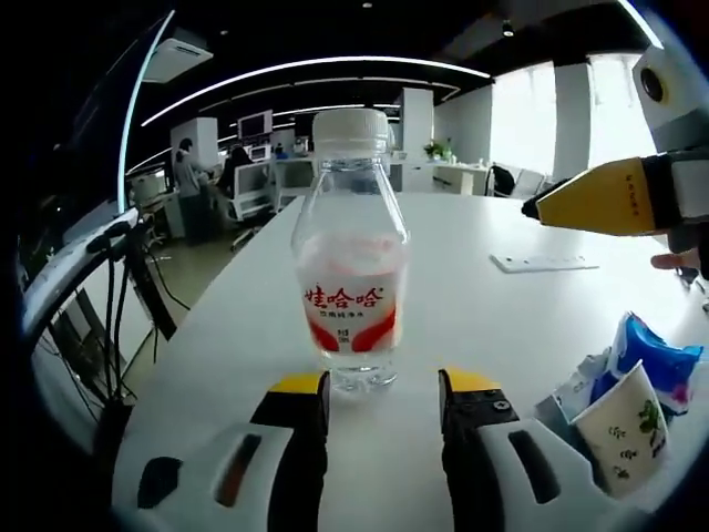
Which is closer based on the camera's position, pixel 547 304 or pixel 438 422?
pixel 438 422

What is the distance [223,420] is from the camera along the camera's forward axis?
0.123m

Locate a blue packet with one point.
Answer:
[658,360]

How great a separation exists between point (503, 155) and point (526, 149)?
64.8cm

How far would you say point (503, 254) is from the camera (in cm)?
37.4

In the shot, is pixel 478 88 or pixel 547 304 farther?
pixel 478 88

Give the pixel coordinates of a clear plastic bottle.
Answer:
(350,255)

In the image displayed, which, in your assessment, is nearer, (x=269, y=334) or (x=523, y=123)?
(x=269, y=334)

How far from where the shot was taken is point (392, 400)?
15.5cm

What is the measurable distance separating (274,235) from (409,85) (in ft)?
18.953

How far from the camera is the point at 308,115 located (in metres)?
2.550

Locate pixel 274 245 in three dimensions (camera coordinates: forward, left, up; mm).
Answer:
(408, 191, 51)

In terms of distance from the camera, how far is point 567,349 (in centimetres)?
17.7

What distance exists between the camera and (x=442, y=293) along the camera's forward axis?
0.902 feet

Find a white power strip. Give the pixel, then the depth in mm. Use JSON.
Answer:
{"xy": [543, 263], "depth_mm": 345}

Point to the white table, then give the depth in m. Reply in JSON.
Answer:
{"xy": [465, 321], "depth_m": 0.230}

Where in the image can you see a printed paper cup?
(627, 438)

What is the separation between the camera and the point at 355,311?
10.3cm

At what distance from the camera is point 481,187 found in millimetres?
3224

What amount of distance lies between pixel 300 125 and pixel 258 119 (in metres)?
0.597

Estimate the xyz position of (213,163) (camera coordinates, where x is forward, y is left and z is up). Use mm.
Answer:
(3565, 3349, 2246)

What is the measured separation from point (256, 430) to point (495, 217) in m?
0.673
